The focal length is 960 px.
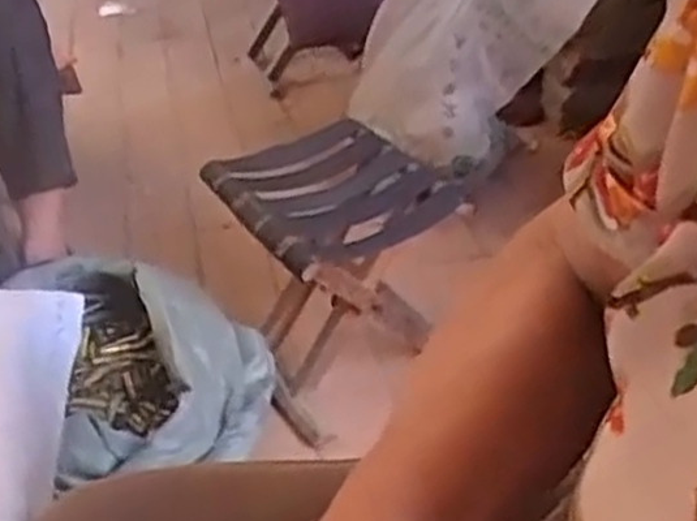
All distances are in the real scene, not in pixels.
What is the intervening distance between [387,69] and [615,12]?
1.540 feet

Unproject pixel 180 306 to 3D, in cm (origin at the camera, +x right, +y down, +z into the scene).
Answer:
(-21.1, 5.8, 119.6)

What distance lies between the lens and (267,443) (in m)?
1.237

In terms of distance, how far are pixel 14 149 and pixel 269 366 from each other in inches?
18.17

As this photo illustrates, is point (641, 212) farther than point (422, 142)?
No

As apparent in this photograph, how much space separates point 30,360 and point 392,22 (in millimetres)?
1148

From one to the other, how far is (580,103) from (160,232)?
32.14 inches

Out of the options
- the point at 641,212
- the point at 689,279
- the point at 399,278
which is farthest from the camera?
the point at 399,278

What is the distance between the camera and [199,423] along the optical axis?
1.128 m

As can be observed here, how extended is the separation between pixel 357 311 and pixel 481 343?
0.943 meters

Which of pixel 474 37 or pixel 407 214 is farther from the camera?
pixel 474 37

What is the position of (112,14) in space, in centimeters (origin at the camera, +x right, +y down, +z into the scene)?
(-65.4, -68.0, 264.4)

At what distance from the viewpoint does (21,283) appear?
4.255 ft

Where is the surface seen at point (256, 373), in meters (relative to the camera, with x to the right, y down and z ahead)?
(-0.124, 0.151, 1.276)

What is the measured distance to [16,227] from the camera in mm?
1498

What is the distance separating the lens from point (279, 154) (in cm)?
132.5

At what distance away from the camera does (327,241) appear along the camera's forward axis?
120.0 centimetres

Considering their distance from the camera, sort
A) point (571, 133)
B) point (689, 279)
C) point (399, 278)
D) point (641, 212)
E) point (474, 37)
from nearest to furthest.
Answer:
point (689, 279) → point (641, 212) → point (474, 37) → point (399, 278) → point (571, 133)

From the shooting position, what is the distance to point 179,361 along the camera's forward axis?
1138 mm

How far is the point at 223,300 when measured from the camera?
1701mm

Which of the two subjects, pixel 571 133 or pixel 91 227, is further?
pixel 571 133

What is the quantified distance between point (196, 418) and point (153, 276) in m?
0.192

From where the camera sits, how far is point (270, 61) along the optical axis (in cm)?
218.7
